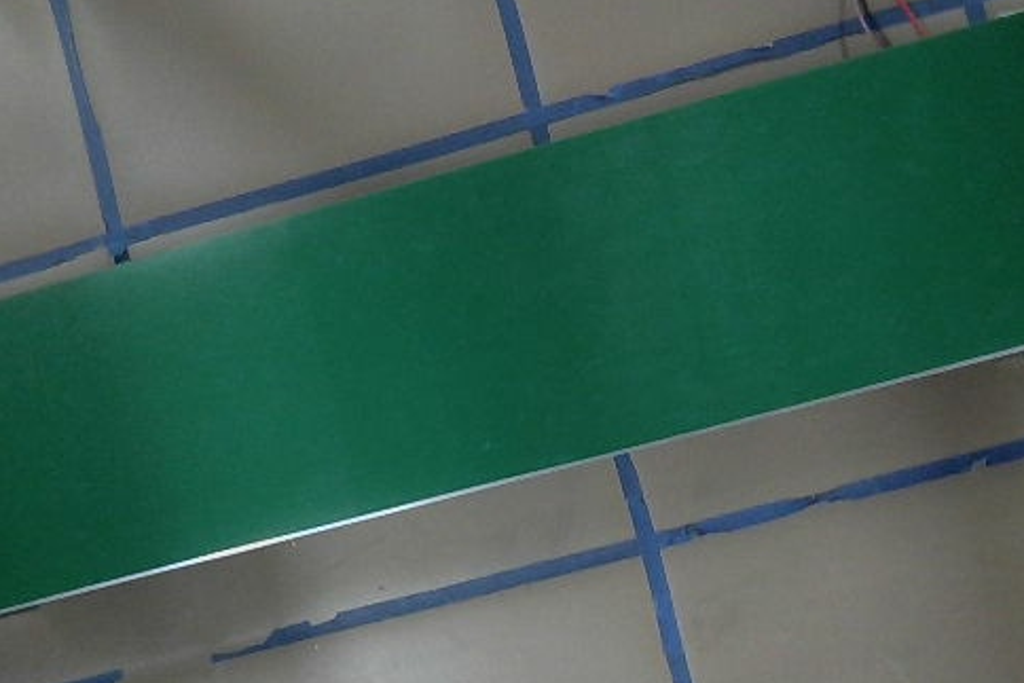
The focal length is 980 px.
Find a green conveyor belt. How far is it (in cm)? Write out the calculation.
Position in the image: (963, 197)
Endpoints: (497, 161), (576, 460)
Span in the image = √((576 - 497)² + (460 - 161)²) = 309 px
True span ≈ 14.5 cm
Distance from the camera = focal length · true span / span in the image = 980 · 14.5 / 309 = 46.0 cm
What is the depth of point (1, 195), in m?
0.55
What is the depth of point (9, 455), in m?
0.48
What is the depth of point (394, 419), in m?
0.46
